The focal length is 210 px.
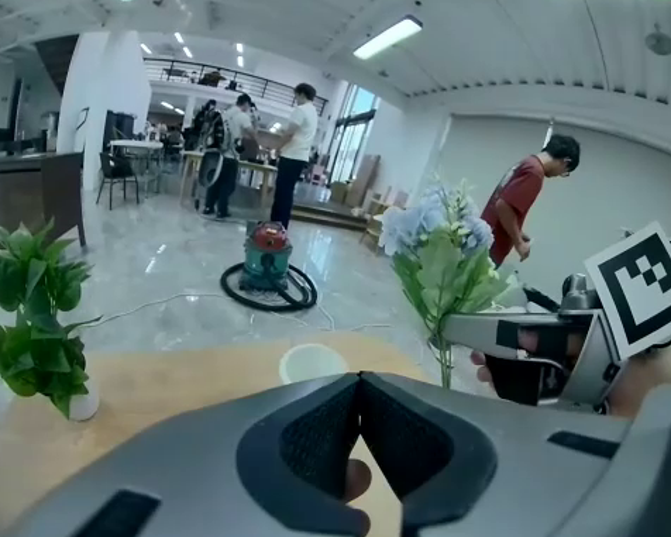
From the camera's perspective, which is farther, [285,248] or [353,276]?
[353,276]

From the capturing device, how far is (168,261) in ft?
4.852

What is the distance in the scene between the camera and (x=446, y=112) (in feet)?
9.120

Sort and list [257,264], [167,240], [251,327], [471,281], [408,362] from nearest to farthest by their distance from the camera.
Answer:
[471,281] < [408,362] < [251,327] < [257,264] < [167,240]

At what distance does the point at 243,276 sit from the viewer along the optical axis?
4.752ft

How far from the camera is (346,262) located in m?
2.405

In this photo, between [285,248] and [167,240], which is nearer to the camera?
[285,248]

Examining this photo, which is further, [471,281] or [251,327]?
[251,327]

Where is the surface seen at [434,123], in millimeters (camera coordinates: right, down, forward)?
(1639, -2493, 2972)

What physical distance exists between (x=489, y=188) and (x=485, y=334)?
10.491 feet

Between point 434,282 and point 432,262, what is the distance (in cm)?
1.9

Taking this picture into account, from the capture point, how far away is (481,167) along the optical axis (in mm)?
2464

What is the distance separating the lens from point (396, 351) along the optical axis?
2.040 feet

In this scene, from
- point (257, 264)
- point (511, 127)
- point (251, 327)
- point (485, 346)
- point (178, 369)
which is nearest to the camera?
point (485, 346)

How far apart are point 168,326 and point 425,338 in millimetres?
1643

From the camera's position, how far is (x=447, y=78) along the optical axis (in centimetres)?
227.5

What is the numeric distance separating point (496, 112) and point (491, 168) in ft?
2.818

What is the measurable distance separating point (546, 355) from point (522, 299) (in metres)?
2.449

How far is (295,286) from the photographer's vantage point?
5.411 feet

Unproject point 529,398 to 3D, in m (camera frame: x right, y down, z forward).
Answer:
(0.144, 0.100, 0.109)

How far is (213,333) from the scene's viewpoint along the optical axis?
1051 millimetres

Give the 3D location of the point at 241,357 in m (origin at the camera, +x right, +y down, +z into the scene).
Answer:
(-0.225, 0.210, 0.474)

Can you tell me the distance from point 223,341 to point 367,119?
18.873 feet
